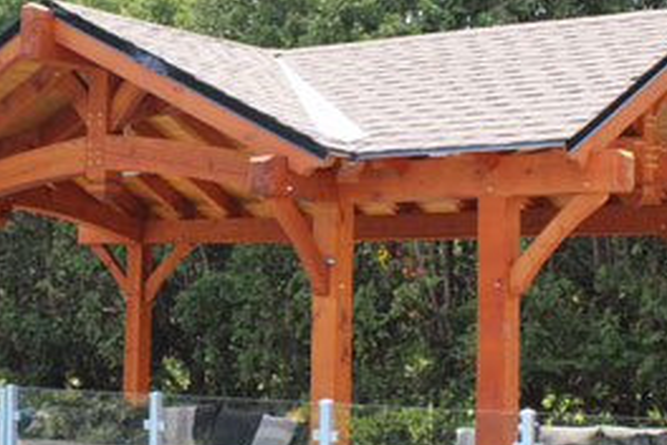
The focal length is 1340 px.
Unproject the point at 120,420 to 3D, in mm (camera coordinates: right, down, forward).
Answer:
(-1408, 1308, 8774)

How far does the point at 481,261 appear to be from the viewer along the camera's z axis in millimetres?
8974

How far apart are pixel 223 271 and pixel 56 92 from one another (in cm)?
865

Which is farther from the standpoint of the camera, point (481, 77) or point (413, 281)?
point (413, 281)

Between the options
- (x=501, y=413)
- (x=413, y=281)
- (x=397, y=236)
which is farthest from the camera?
(x=413, y=281)

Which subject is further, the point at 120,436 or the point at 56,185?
the point at 56,185

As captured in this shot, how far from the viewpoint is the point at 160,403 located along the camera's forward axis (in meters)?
8.51

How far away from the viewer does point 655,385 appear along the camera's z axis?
53.1 feet

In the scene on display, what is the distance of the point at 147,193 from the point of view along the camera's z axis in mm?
13998

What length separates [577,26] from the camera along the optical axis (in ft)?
37.0

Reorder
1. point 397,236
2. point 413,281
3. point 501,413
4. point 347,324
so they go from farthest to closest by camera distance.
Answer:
point 413,281
point 397,236
point 347,324
point 501,413

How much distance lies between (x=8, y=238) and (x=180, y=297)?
388 centimetres

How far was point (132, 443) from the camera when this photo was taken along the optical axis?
28.5 feet

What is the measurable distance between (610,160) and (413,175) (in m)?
1.49

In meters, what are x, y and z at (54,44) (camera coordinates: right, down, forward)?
(-2.09, -1.34, 9.94)

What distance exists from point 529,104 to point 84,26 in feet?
10.7

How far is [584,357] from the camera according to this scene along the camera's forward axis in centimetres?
1617

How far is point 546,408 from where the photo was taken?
17.0 meters

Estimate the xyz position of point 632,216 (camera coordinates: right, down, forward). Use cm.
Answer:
(277, -6, 1259)

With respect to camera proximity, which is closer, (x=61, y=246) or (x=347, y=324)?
(x=347, y=324)

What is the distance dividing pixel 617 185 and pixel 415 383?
9637 mm

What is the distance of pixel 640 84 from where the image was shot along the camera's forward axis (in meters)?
8.90

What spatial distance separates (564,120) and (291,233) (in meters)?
1.97
